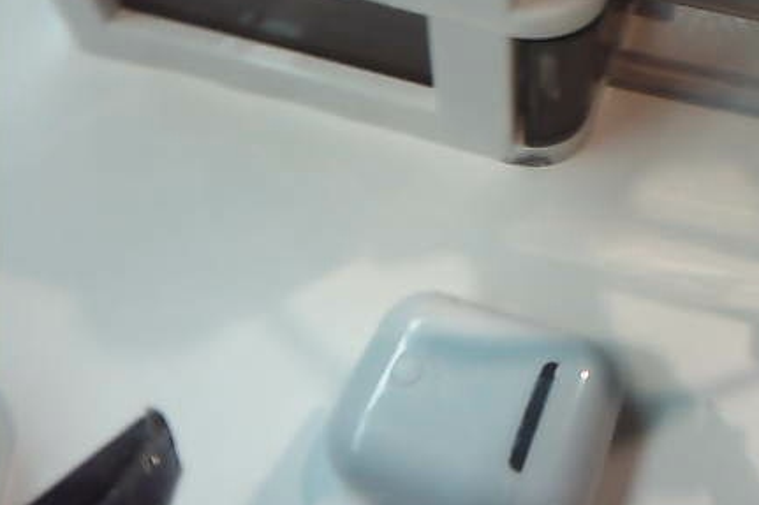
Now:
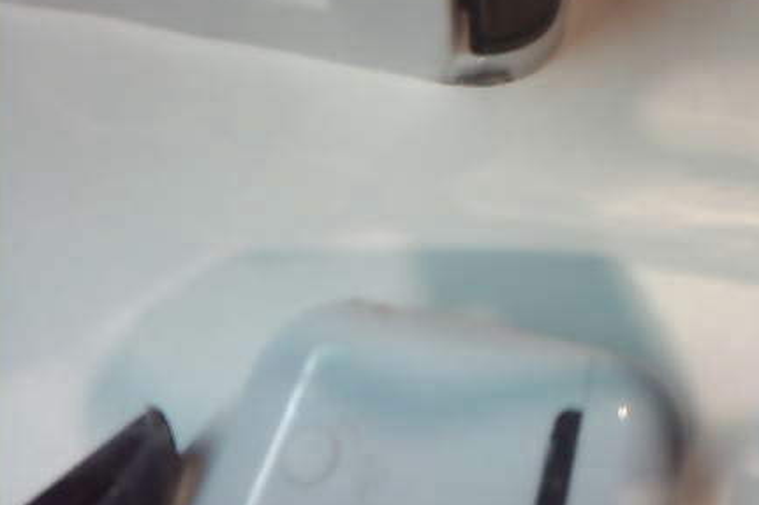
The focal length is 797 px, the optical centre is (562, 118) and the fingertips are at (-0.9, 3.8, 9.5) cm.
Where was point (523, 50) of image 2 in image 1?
[559, 145]
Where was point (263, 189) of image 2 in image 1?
[385, 221]
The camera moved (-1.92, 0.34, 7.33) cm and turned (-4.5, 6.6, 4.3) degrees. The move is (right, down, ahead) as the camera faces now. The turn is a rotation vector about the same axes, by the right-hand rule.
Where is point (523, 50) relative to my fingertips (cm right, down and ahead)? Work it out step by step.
In image 1: (559, 145)
Lens distortion: small
With the camera's turn undone = (559, 145) rotated by (4.5, -6.6, -4.3) degrees = (466, 86)
Disparity in x = 466 - 523 = -57 px
Pixels from centre = 466 - 562 = -96 px
Depth = (focal length · move right - pixels from centre · move ahead) / disparity = (797 · (-1.92) - (-96) · 7.33) / (-57) = (-1530.24 - (-703.68)) / (-57) = -826.56 / (-57) = 14.5 cm
Right of the camera = (x - centre x) · depth / focal length = (523 - 562) · 14.5 / 797 = -0.7 cm
Down from the camera = (y - centre y) · depth / focal length = (50 - 118) · 14.5 / 797 = -1.2 cm
Offset = (right, down, depth) - fingertips = (-0.7, -1.2, 14.5) - (-0.9, 3.8, 9.5) = (0.2, -5.0, 5.0) cm
Would the fingertips close on that exact spot? no
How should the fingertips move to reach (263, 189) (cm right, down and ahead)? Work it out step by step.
In image 1: (385, 221)
Lens distortion: small, but the parallax is too slight for a reliable depth
Depth by eye ≈ 13.2 cm
Right of the camera = (x - centre x) · depth / focal length = (263 - 562) · 13.2 / 797 = -5.0 cm
Down from the camera = (y - centre y) · depth / focal length = (189 - 118) · 13.2 / 797 = 1.2 cm
Offset = (right, down, depth) - fingertips = (-5.0, 1.2, 13.2) - (-0.9, 3.8, 9.5) = (-4.1, -2.6, 3.7) cm
Would the fingertips close on that exact spot? no
